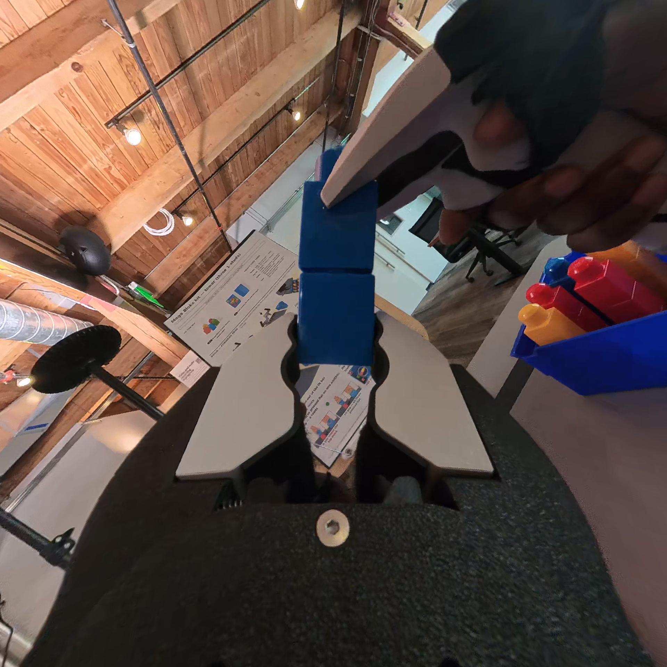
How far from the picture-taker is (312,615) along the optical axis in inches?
1.59

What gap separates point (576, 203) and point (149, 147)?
3.648m

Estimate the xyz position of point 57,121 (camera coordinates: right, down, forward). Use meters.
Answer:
(-1.980, -1.521, 2.007)

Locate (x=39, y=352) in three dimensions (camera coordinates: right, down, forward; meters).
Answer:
(-2.939, 0.189, 2.800)

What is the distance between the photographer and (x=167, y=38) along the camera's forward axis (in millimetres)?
2226

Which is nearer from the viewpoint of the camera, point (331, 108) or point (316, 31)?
point (316, 31)

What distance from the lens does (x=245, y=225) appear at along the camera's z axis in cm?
484.2

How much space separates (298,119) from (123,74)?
2.857m

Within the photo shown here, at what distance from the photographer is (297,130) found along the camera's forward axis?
15.118ft

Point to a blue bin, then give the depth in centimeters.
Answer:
(595, 353), 29.5 centimeters

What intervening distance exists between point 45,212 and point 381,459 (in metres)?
3.457

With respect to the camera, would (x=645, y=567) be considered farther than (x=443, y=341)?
No

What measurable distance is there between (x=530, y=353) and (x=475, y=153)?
35.3 cm

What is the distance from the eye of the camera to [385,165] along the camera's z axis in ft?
0.350

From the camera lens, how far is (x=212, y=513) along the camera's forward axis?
0.052 metres

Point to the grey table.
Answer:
[577, 487]

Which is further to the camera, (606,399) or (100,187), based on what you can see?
(100,187)

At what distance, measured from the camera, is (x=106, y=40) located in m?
1.727

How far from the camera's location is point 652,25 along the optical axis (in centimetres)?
8.2
